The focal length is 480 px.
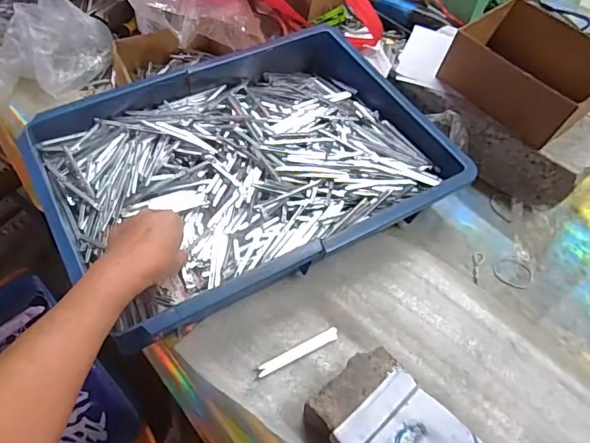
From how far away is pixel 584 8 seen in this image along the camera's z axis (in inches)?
34.15

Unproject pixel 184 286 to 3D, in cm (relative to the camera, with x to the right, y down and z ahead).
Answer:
(-11.6, 6.6, 48.8)

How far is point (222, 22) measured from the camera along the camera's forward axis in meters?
0.600

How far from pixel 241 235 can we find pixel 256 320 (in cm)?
8.8

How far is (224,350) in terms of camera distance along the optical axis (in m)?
0.464

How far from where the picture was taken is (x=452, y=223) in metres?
0.605

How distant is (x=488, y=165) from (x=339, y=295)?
260 mm

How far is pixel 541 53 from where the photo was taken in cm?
61.2

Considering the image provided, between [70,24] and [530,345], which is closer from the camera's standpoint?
[530,345]

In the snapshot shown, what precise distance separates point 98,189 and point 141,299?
12.6 centimetres

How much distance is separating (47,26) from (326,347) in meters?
0.538

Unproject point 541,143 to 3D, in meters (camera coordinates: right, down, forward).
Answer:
(0.261, -0.087, 0.567)

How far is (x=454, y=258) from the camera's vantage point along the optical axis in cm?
57.7

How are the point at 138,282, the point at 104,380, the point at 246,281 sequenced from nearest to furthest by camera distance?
1. the point at 138,282
2. the point at 246,281
3. the point at 104,380

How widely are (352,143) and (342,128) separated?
23 millimetres

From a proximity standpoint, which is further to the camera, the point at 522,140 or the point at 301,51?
the point at 301,51

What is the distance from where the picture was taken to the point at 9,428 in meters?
0.272

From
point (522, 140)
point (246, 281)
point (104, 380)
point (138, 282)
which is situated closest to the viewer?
point (138, 282)

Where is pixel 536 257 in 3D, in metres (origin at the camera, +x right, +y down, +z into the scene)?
(0.263, 0.038, 0.590)

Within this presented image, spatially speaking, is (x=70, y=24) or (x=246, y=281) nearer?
(x=246, y=281)

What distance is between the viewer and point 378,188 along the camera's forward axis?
1.813 feet

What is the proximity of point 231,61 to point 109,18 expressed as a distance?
228mm

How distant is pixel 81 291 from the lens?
351 millimetres
